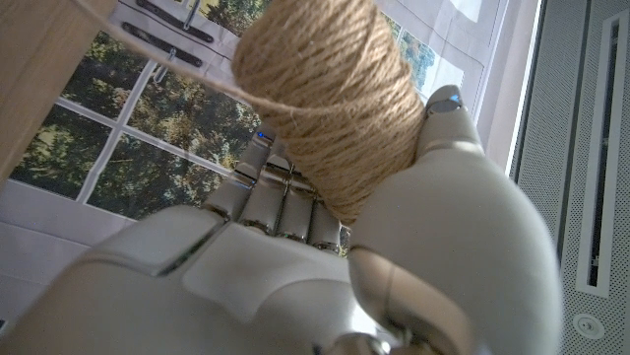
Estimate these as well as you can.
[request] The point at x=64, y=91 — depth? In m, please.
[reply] It's 0.323 m away.
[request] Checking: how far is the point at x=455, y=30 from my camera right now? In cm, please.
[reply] I'd estimate 57.7 cm.
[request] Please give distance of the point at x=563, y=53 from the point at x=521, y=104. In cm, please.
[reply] 108.0 cm or so.
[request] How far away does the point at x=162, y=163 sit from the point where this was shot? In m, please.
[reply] I'd estimate 0.355 m.
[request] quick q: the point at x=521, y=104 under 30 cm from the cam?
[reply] no
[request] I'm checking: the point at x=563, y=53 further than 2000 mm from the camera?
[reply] no
